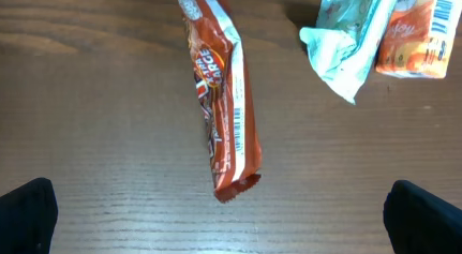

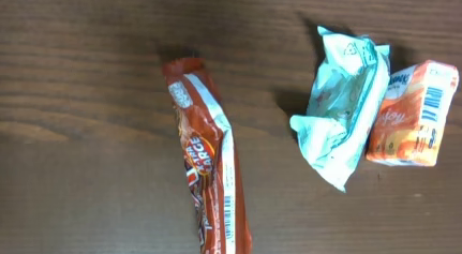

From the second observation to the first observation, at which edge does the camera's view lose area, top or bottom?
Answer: Top
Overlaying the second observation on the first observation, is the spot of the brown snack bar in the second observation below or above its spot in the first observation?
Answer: Below
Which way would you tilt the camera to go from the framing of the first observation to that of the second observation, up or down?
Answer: Up
